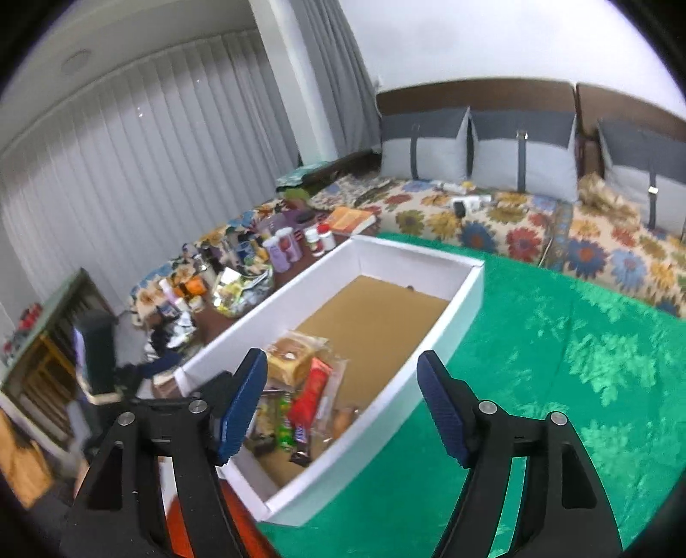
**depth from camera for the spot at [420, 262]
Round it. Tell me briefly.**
The distance from the camera to the spot at [420, 262] is 0.49 metres.

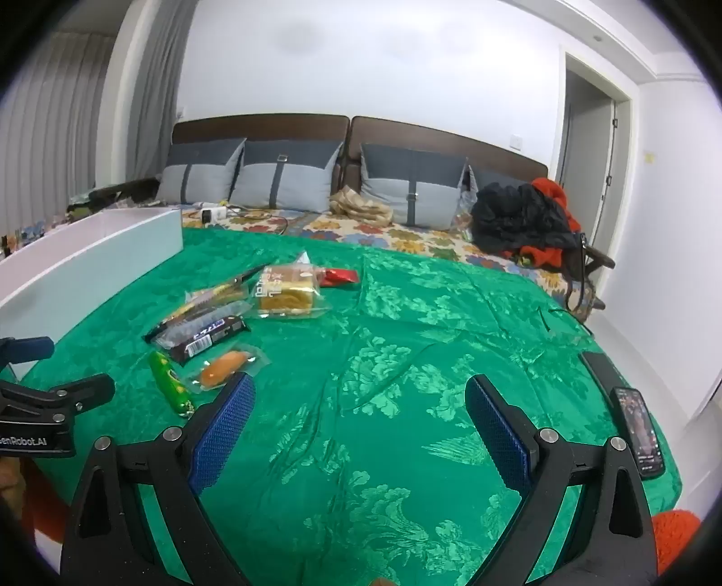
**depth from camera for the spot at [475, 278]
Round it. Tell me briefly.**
The distance from the camera to the spot at [475, 278] is 0.61 metres.

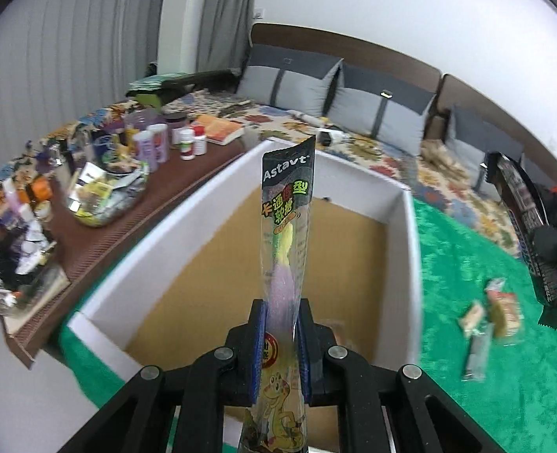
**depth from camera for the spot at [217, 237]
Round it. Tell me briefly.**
The distance from the camera to the spot at [217, 237] is 0.39 metres.

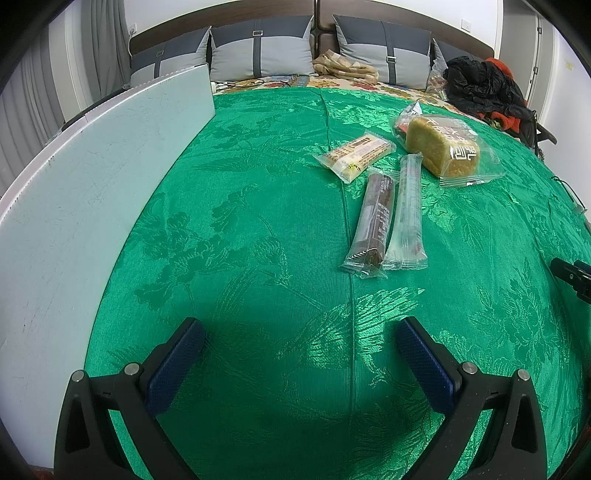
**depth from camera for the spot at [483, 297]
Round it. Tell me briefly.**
The distance from the camera to the spot at [483, 297] is 0.12 metres.

